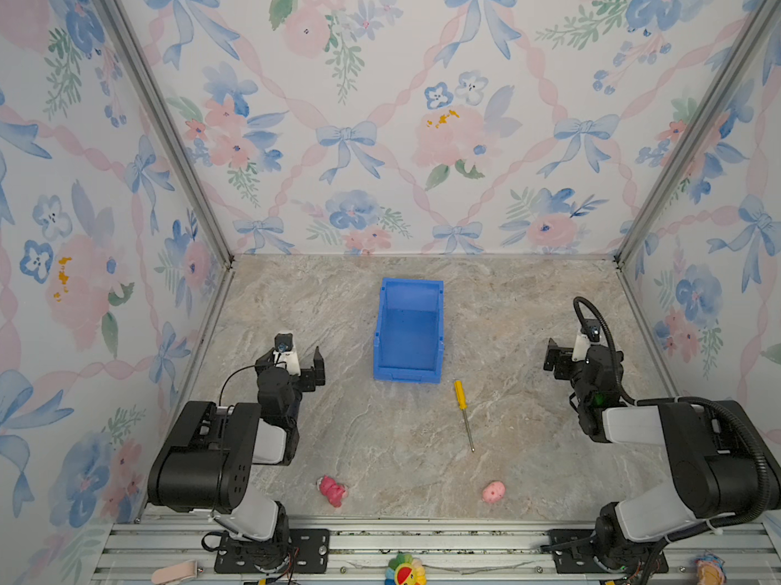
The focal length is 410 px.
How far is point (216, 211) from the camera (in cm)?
113.0
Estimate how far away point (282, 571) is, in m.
0.733
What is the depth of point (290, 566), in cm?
73.8
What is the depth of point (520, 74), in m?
0.866
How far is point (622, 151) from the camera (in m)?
1.000
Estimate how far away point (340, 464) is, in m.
0.856
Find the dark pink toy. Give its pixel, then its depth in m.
(335, 493), 0.790 m
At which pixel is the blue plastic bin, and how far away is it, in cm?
(410, 330), 107.2 cm
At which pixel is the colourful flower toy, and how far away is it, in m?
(404, 566), 0.728 m
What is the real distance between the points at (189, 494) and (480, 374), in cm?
68.0
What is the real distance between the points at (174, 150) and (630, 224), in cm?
119.4
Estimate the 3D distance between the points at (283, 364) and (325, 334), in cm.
26.3
